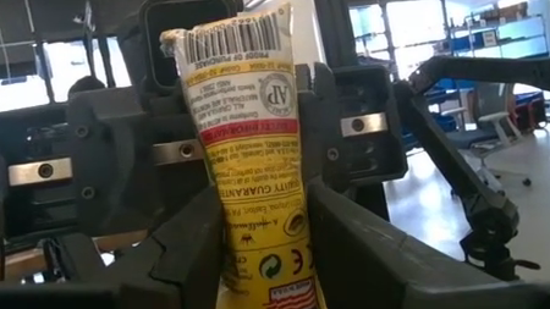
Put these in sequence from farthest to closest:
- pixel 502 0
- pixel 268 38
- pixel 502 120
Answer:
pixel 502 0, pixel 502 120, pixel 268 38

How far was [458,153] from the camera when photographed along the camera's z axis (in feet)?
2.243

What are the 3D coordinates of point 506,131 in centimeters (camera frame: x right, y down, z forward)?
(200.2, -20.9, 365.4)

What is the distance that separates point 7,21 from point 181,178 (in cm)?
475.0

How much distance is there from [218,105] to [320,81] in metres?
0.092

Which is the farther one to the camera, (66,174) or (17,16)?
(17,16)

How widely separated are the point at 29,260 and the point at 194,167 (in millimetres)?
1595

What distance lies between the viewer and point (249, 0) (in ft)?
14.701

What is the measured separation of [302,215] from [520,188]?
405.3cm

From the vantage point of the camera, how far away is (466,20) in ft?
17.427

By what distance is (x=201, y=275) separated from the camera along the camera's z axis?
0.070 m

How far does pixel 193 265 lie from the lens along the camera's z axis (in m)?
0.064

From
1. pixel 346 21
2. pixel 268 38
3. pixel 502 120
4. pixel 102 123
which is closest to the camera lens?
pixel 268 38

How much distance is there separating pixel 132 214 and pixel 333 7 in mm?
440

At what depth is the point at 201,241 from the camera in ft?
0.237

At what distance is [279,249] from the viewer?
0.313 feet

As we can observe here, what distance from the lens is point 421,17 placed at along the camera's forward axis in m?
5.304

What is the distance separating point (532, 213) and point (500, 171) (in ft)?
3.562

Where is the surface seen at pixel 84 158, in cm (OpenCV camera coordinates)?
(-7.7, 0.2, 15.3)

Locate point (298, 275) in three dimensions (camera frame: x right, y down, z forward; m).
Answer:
(0.005, 0.029, 0.097)

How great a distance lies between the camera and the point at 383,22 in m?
5.180

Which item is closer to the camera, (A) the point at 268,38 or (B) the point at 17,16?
(A) the point at 268,38

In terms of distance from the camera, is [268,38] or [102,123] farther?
[102,123]
